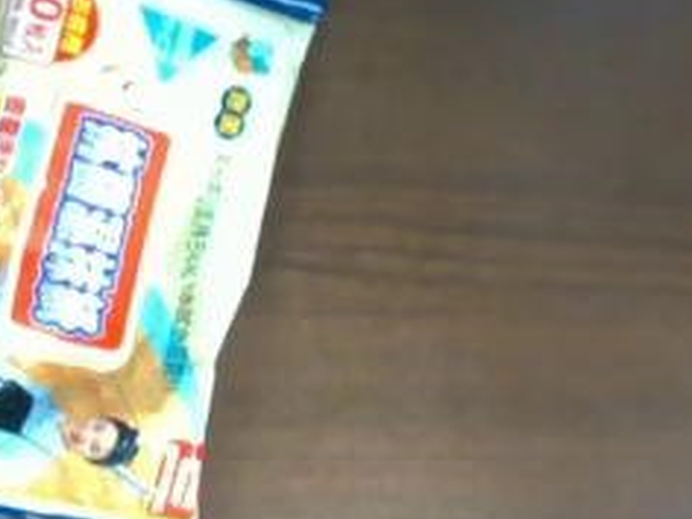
Seen from the camera, the wipes packet at (74, 271) lies at a depth of 0.321 metres.
Judging by eye, the surface at (268, 420) is 0.371 metres from the camera.
For the surface at (65, 109) versus the surface at (338, 277), the deeper object is the surface at (338, 277).
The estimated depth of the surface at (221, 145) from the camera is 0.355 metres.
